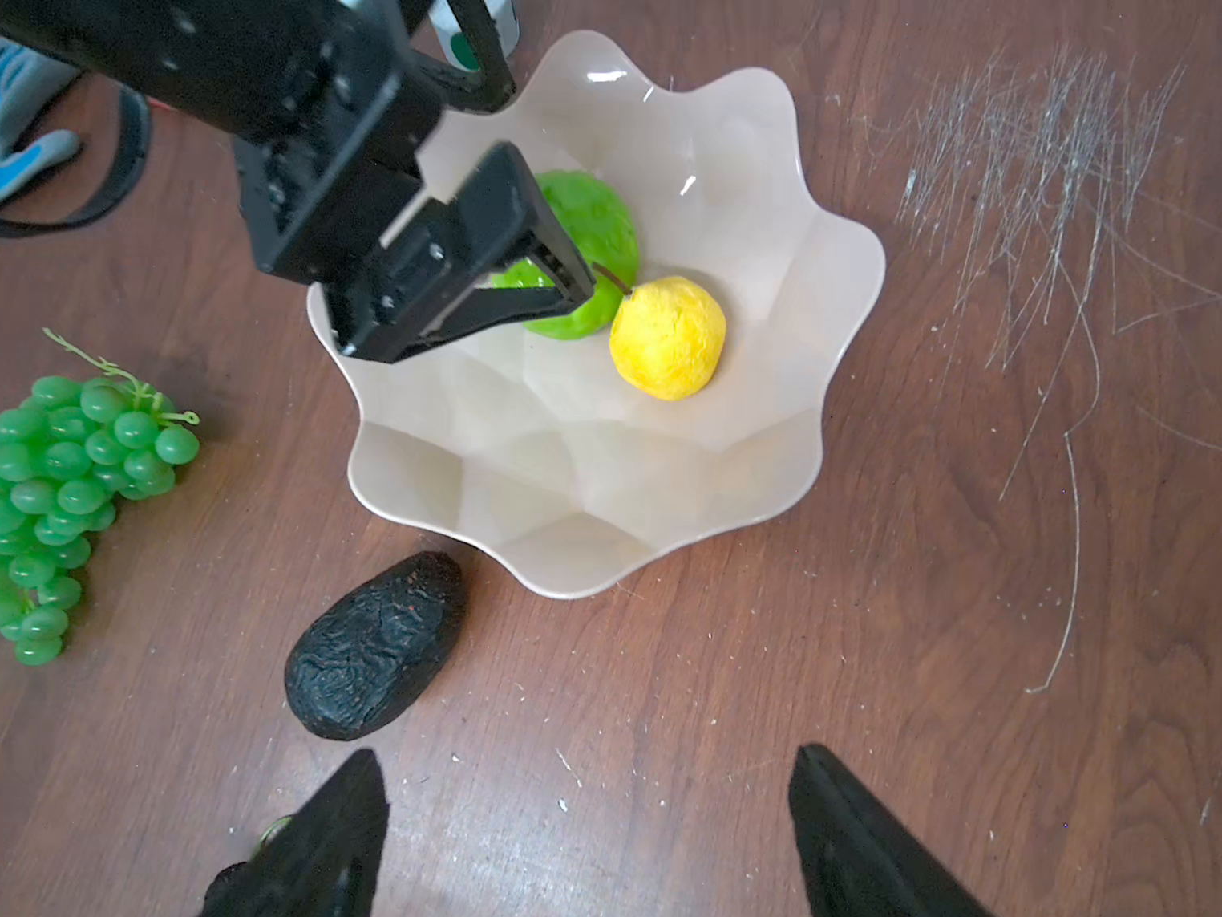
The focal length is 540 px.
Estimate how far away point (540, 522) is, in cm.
24.7
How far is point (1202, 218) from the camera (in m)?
0.268
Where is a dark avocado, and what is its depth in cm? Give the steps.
Location: (379, 647)
Opposite edges: (340, 599), (422, 691)
Span in the image = √((422 − 340)² + (691 − 599)²) = 123 px
Actual span ≈ 5.3 cm
Distance = focal length × actual span / span in the image = 540 × 5.3 / 123 = 23.3 cm
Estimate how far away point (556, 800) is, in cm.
25.6
